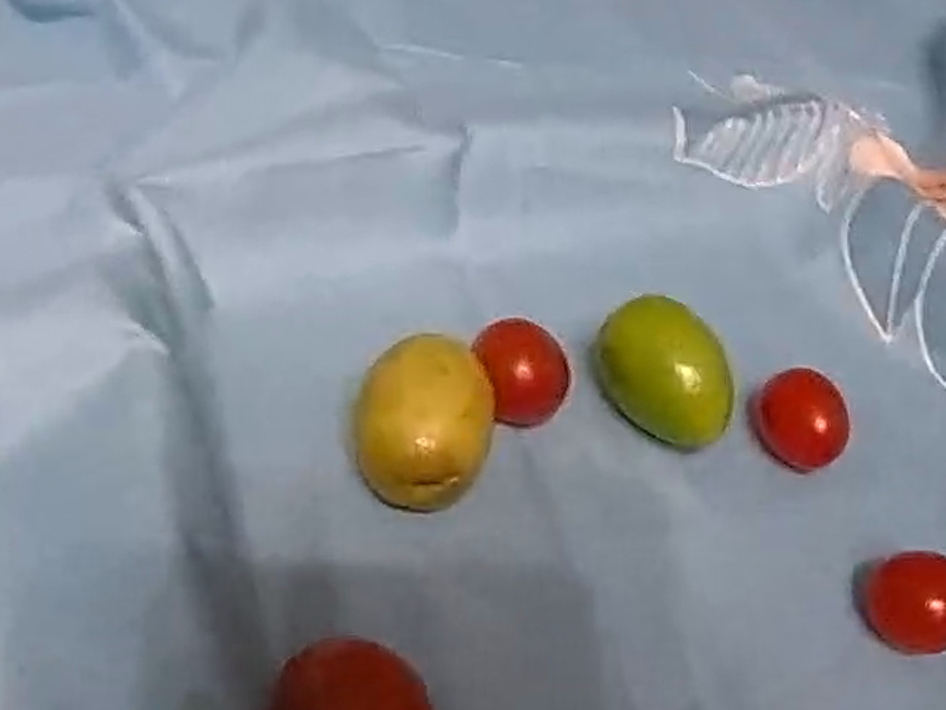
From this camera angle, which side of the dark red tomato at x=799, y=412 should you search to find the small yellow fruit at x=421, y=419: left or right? left
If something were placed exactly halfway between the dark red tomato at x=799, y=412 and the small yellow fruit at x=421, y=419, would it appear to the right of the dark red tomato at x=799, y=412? no
